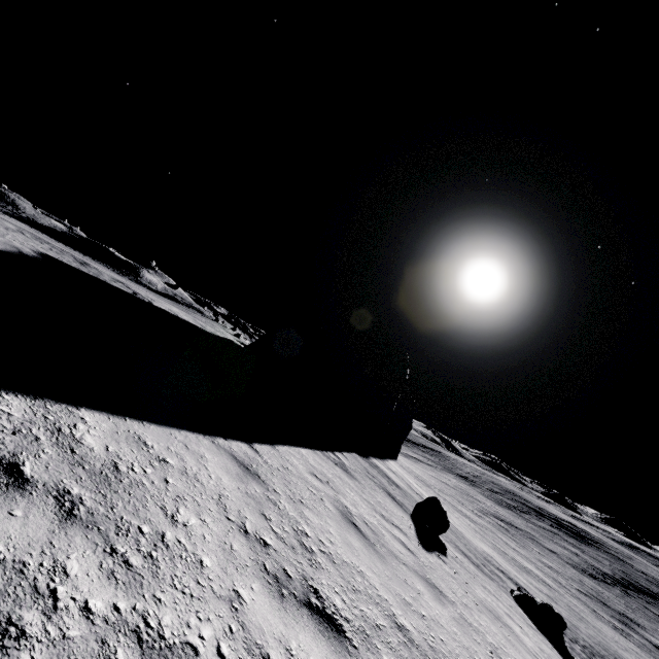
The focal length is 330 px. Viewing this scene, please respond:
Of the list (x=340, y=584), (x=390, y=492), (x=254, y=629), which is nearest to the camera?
(x=254, y=629)

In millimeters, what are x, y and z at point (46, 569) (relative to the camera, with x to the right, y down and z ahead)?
(-1478, 1257, 1723)

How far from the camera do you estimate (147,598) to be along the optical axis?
6.50 feet

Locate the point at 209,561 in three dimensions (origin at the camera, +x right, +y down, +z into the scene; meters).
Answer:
(-0.96, 1.85, 2.63)

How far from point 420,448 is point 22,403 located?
7921 cm

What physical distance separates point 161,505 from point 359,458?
40.1ft

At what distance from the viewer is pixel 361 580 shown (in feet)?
14.0

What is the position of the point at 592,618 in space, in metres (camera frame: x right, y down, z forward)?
(15.99, 17.56, 20.03)

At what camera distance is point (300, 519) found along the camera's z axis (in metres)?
4.60

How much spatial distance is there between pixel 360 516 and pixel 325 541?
2491mm

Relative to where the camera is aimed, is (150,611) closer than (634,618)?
Yes

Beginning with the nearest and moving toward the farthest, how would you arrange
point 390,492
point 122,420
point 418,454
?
point 122,420 < point 390,492 < point 418,454

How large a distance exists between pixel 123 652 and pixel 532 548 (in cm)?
4050

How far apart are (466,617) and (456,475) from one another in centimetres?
6021

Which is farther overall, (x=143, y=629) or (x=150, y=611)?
(x=150, y=611)

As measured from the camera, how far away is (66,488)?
2258mm

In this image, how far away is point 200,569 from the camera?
248cm

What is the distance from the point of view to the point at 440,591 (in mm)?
6027

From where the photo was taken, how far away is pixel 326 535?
15.5ft

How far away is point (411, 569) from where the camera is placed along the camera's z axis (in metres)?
5.98

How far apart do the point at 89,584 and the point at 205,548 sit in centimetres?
105

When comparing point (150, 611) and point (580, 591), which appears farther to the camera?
point (580, 591)

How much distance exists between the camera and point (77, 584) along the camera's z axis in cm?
177
